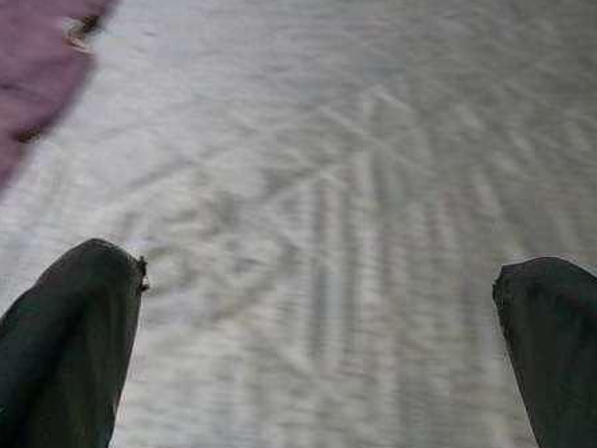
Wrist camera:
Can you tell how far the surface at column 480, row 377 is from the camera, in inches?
18

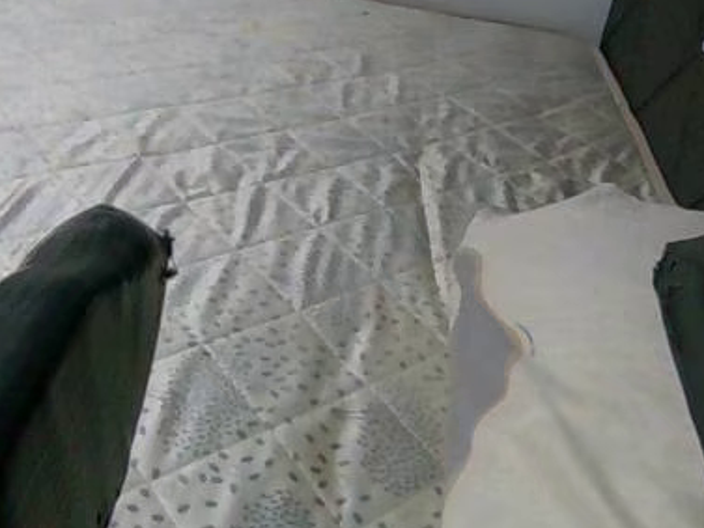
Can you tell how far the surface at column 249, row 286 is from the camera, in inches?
27

